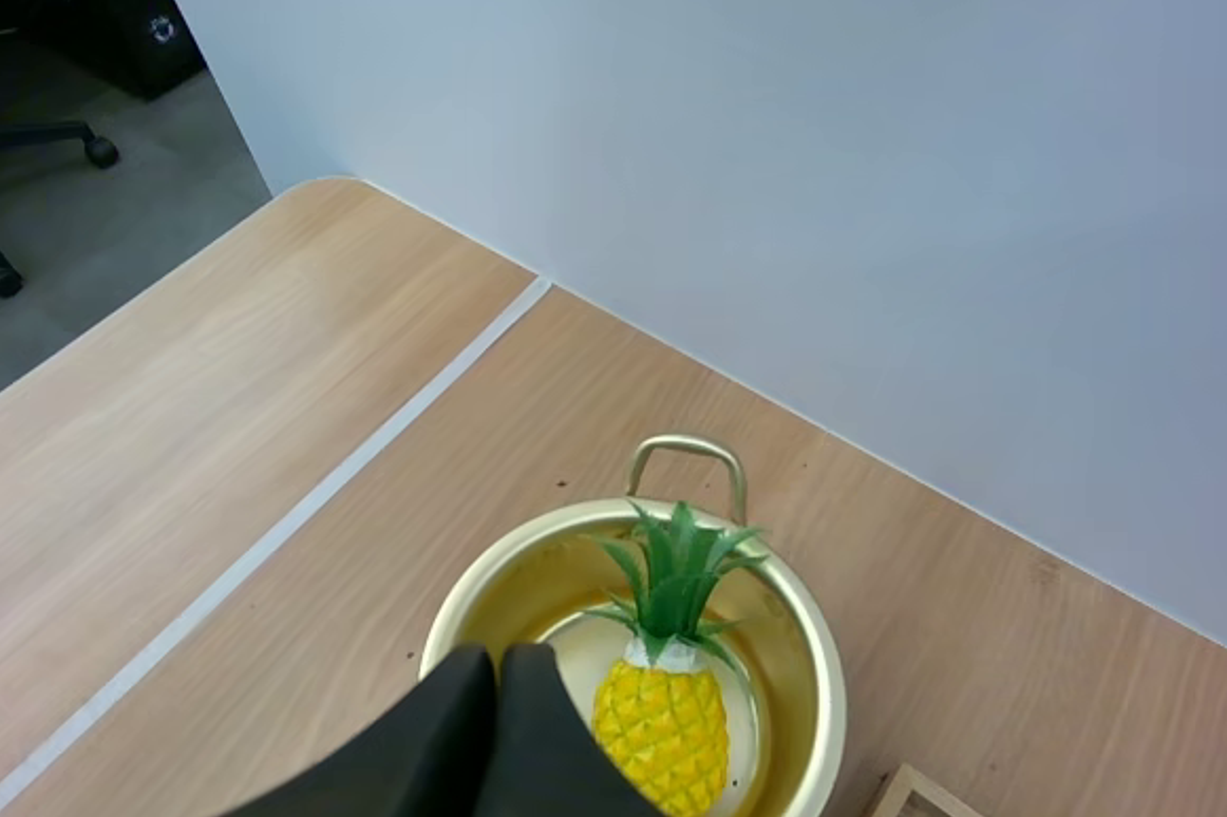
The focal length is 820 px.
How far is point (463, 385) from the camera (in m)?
0.498
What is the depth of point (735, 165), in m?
0.371
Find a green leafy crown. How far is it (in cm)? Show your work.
Location: (687, 556)
Edges: (650, 659), (692, 509)
Size in the image = sqrt((692 - 650)^2 + (659 - 509)^2) = 156 px
Actual size ≈ 6.7 cm
Depth = focal length * actual size / size in the image = 820 * 6.7 / 156 = 35.2 cm
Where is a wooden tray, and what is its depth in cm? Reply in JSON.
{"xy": [913, 807], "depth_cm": 34.3}
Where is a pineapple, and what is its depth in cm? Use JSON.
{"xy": [659, 723], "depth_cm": 30.9}
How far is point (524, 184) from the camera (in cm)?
48.5
